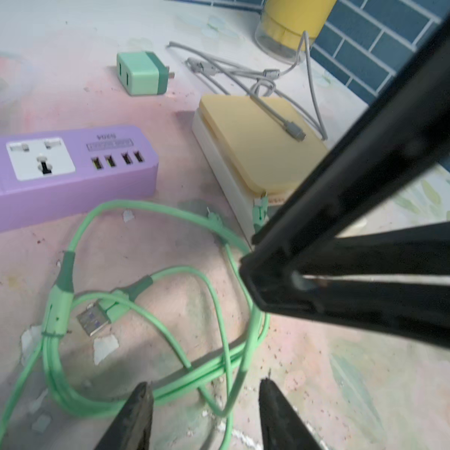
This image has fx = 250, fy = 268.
<question>Next: overall length of the green adapter at (144, 75). Give it in mm.</question>
<answer>61 mm</answer>
